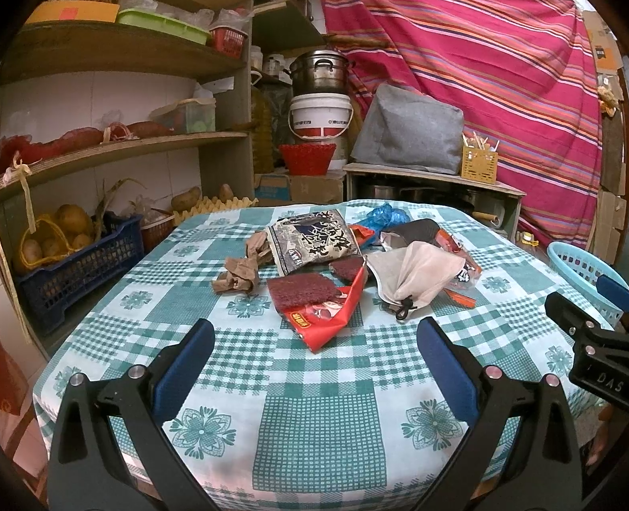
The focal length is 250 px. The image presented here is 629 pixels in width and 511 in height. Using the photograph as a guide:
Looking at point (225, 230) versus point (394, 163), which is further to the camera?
point (394, 163)

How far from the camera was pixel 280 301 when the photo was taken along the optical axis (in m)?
0.215

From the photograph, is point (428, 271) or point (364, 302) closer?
point (428, 271)

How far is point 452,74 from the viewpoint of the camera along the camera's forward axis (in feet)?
2.730

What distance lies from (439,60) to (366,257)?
1243 millimetres

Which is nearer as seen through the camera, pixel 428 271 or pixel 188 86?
pixel 428 271

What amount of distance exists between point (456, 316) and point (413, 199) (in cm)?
103.3

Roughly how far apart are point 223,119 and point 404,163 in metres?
0.751

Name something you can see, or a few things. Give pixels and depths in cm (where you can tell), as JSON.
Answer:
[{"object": "blue plastic bag", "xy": [384, 215], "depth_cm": 38.6}, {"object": "white drawstring pouch", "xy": [414, 277], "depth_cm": 23.0}, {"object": "red snack wrapper", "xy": [334, 313], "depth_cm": 21.2}, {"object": "green checked cloth", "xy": [314, 428], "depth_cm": 13.2}, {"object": "light blue basket", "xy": [582, 273]}, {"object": "black-and-white printed packet", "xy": [314, 241], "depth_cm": 33.1}]

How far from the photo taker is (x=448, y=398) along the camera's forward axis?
7.2 centimetres

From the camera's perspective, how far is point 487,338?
0.187 m

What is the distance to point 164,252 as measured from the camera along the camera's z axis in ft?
1.259

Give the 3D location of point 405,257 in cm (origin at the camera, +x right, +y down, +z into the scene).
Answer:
(9.7, 0.3, 25.0)

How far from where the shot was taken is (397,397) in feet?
0.493

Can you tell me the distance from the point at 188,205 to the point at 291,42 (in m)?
1.040

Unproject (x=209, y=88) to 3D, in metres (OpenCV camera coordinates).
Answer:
(-0.413, -0.657, 0.743)

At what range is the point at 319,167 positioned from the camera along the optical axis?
922 millimetres

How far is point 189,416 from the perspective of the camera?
13.2 cm
